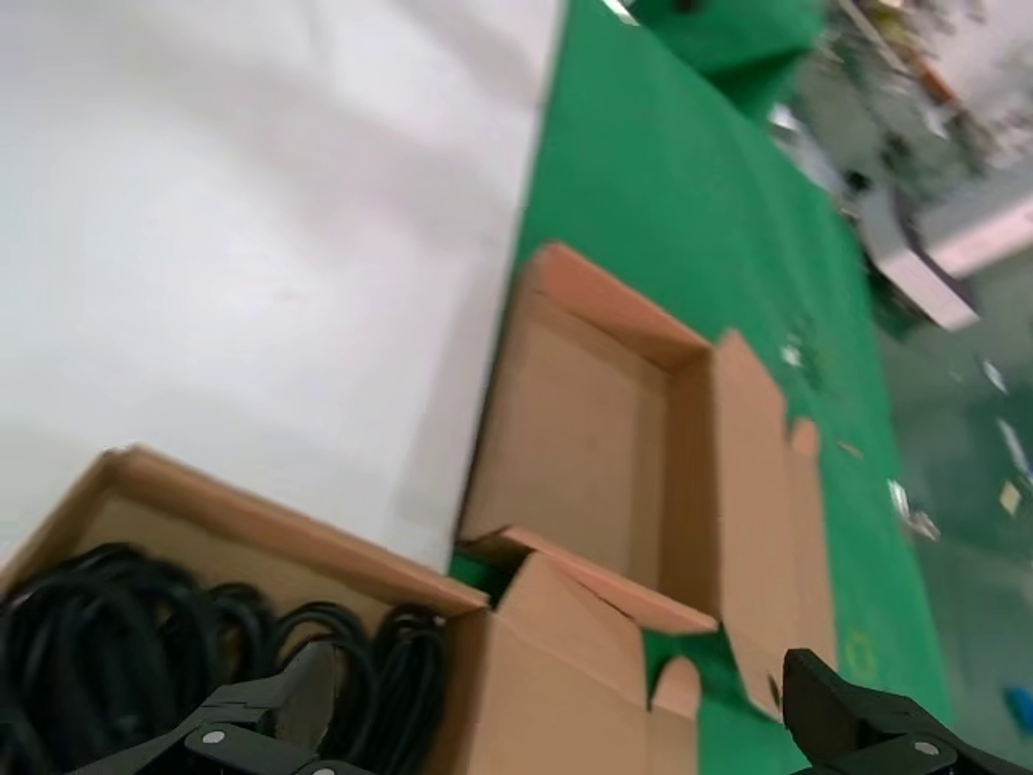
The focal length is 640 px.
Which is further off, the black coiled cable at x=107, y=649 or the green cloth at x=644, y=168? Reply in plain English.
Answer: That would be the green cloth.
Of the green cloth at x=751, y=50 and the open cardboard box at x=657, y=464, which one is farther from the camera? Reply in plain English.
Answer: The green cloth is more distant.
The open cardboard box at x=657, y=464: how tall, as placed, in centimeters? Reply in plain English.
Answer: It stands 5.5cm high.
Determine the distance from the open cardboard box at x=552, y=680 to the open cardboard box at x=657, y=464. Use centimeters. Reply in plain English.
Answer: That's roughly 22.8cm.
